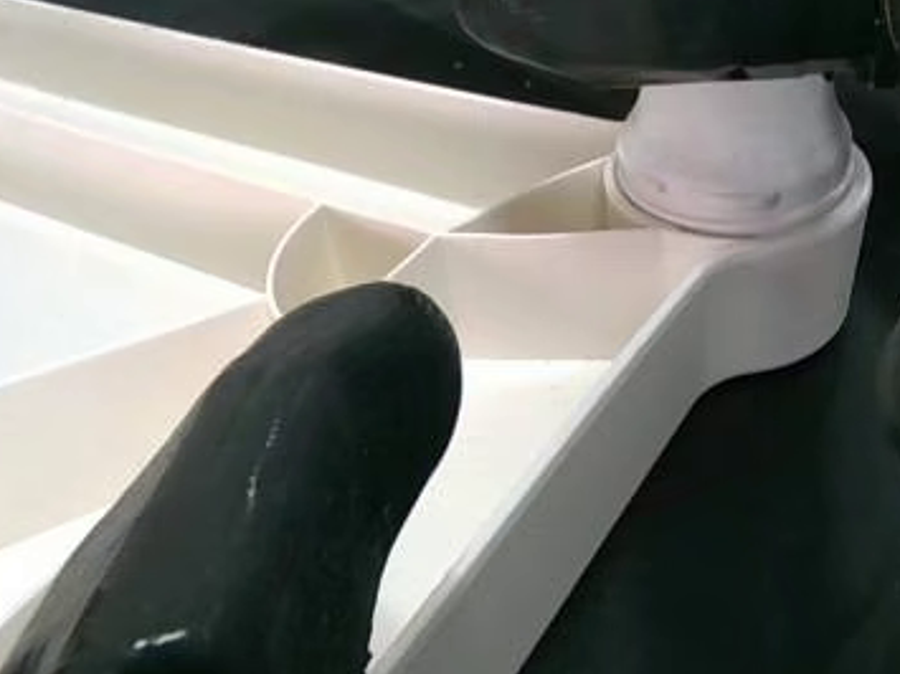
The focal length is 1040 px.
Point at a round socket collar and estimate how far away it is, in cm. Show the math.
Position in the image: (733, 209)
Endpoints: (613, 167), (854, 152)
Size in pixels = sqrt((854 - 613)^2 + (167 - 152)^2) = 241 px
True size ≈ 4.9 cm
Distance from the camera = focal length * true size / size in pixels = 1040 * 4.9 / 241 = 21.1 cm
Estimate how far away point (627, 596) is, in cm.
18.4
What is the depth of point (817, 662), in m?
0.17
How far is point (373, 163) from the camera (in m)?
0.27
